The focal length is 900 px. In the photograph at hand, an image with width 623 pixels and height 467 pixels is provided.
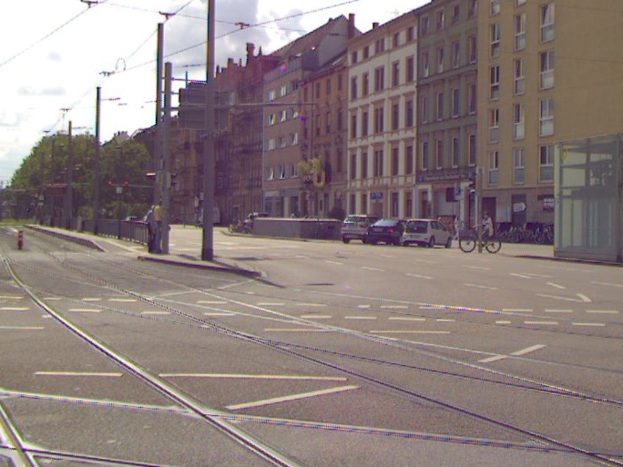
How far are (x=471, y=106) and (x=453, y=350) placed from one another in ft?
174

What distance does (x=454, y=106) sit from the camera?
63.1 metres

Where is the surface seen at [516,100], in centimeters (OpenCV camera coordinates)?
(1291, -802, 5589)

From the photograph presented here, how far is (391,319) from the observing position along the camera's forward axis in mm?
12770

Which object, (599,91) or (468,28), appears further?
(468,28)

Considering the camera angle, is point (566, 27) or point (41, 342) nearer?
point (41, 342)

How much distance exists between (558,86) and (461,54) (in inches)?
472

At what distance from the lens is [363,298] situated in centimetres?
1603

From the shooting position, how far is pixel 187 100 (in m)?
34.9

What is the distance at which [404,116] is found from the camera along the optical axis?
71.1 meters

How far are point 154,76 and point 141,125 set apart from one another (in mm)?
2050

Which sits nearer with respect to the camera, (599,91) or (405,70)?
(599,91)

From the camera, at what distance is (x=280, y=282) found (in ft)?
62.9

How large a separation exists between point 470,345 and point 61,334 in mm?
4814

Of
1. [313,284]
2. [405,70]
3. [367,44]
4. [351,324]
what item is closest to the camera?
[351,324]

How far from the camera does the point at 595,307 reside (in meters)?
14.7

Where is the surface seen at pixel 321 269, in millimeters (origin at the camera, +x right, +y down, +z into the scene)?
(269, 890, 23337)

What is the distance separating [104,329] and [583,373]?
19.1 feet

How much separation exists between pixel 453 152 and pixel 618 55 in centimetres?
1934

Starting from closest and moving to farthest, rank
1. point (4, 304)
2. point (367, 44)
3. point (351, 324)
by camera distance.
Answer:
1. point (351, 324)
2. point (4, 304)
3. point (367, 44)

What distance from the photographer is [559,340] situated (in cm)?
1061

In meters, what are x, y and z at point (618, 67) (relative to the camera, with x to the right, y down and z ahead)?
(16.14, -8.36, 46.55)

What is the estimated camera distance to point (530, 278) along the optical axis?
20.4 metres
